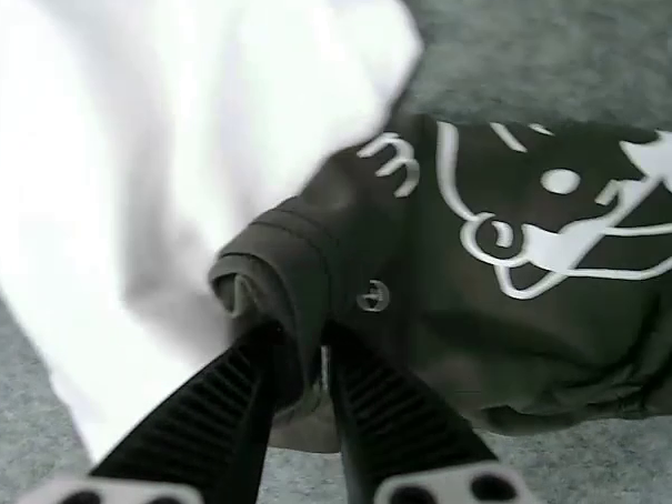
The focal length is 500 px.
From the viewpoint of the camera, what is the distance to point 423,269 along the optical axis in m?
0.16

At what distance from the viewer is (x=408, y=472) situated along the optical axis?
3.19 inches

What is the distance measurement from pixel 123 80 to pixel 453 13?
0.11 meters

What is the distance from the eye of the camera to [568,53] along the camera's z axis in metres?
0.17

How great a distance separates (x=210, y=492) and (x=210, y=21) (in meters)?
0.14

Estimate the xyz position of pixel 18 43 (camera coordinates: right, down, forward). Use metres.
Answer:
(-0.106, -0.069, 0.166)

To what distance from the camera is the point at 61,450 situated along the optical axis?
0.25 meters

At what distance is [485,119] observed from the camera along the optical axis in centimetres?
18.3

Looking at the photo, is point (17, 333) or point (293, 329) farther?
point (17, 333)

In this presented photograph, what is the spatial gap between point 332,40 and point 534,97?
0.07m

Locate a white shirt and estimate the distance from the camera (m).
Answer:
[151, 157], 0.178 m

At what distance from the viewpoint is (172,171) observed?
0.18m

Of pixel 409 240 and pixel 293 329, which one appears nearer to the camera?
pixel 293 329

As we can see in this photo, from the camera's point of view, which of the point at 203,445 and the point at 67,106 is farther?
the point at 67,106

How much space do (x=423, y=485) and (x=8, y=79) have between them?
0.599ft

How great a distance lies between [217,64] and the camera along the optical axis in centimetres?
16.9

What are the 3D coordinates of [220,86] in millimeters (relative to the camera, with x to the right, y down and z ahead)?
(-39, -56, 171)

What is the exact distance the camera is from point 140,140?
0.578 ft
